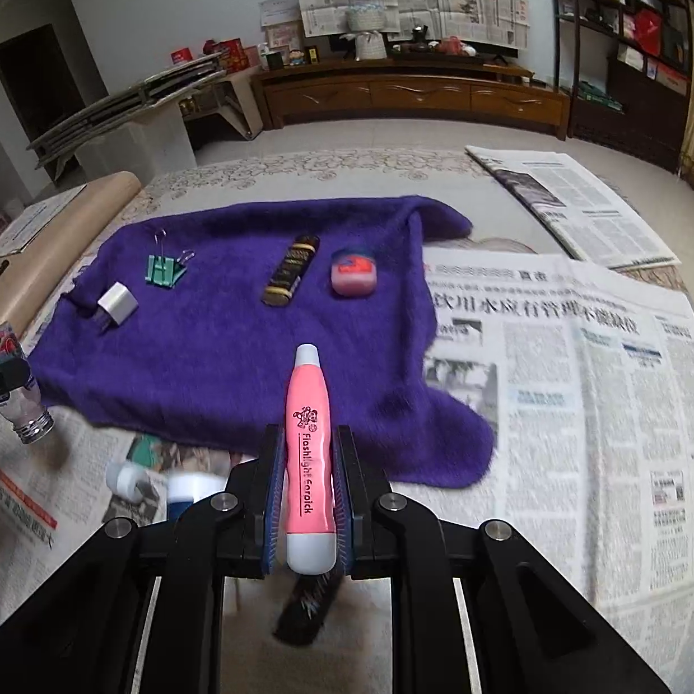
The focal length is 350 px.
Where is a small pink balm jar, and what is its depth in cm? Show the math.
Location: (352, 265)
Endpoints: (331, 272), (376, 272)
Apparent span = 376 - 331 = 45 px
Actual span ~ 3.3 cm
Distance = focal length * actual span / apparent span = 350 * 3.3 / 45 = 25.7 cm
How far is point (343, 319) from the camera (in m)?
0.240
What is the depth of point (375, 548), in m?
0.064
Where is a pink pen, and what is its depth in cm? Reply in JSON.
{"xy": [308, 432], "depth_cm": 11.1}
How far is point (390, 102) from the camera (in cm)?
151.2
